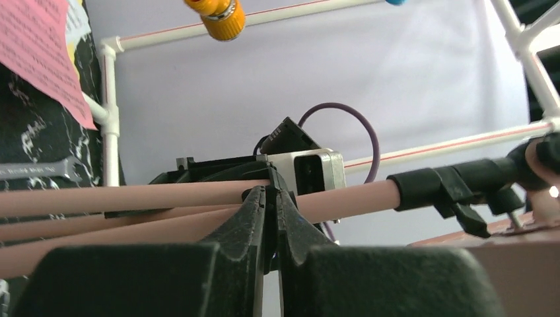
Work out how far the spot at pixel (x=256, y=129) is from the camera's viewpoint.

0.667 m.

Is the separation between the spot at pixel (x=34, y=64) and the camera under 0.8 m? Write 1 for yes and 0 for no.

1

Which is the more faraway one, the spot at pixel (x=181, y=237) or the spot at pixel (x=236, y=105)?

The spot at pixel (x=236, y=105).

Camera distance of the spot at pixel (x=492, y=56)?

0.669 m.

